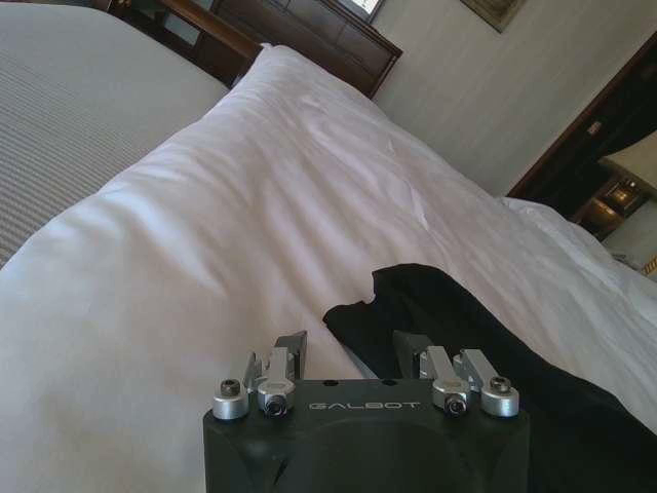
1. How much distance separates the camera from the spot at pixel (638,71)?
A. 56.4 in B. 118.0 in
B
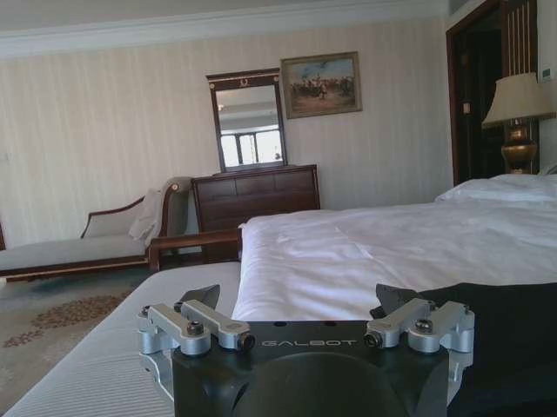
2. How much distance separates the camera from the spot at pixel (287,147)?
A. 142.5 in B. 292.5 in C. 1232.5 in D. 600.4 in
A
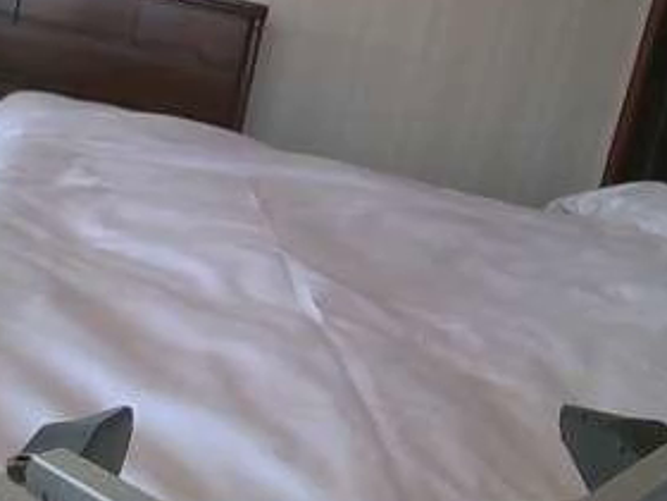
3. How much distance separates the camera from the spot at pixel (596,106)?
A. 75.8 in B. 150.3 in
B
